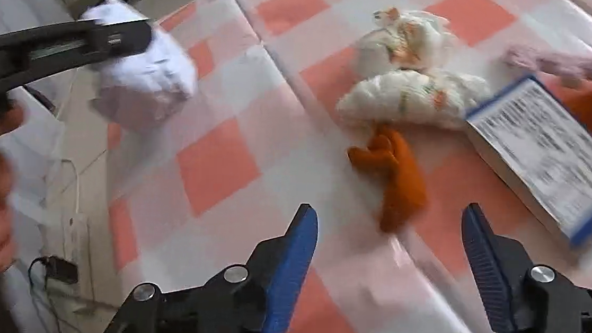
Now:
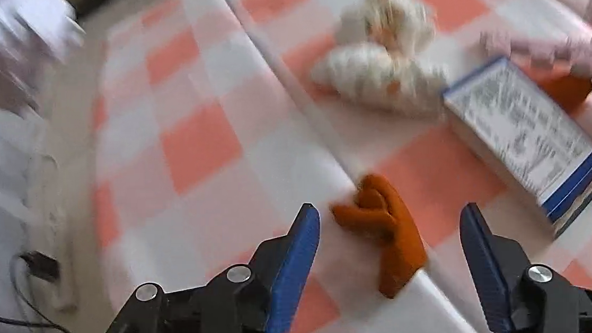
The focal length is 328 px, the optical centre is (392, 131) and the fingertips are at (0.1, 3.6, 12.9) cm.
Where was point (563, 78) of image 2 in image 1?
[591, 96]
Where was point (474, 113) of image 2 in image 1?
[499, 138]
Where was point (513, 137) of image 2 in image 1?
[539, 162]
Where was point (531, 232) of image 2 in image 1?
[552, 258]
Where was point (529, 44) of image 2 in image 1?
[556, 59]
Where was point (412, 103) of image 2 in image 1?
[434, 125]
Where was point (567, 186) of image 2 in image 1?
[591, 212]
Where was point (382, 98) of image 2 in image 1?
[403, 121]
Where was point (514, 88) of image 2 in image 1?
[540, 109]
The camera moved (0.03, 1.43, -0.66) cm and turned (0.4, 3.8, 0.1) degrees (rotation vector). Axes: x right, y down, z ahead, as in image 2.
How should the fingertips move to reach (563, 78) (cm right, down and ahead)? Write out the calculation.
Match in image 1: (591, 96)
Lens distortion: too large to triangulate
Depth by eye ≈ 19.5 cm
Right of the camera ≈ 11.4 cm
Down from the camera ≈ -3.6 cm
Offset = (right, down, depth) - fingertips = (11.4, -3.6, 19.5) - (0.1, 3.6, 12.9) = (11.3, -7.2, 6.6) cm
Between the fingers? no
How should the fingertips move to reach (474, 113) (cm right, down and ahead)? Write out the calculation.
Match in image 1: (499, 138)
Lens distortion: small
Without the rotation = (499, 138) rotated by (-0.4, -3.8, -0.1) degrees = (475, 140)
Parallax in y = 140 - 113 = 27 px
Pixels from centre = 140 - 131 = 9 px
Depth = (focal length · move down - pixels from centre · move ahead) / parallax = (328 · 1.43 - 9 · (-0.66)) / 27 = (469.04 - (-5.94)) / 27 = 474.98 / 27 = 17.6 cm
Right of the camera = (x - centre x) · depth / focal length = (474 - 392) · 17.6 / 328 = 4.4 cm
Down from the camera = (y - centre y) · depth / focal length = (113 - 131) · 17.6 / 328 = -1.0 cm
Offset = (right, down, depth) - fingertips = (4.4, -1.0, 17.6) - (0.1, 3.6, 12.9) = (4.3, -4.6, 4.7) cm
Between the fingers? no
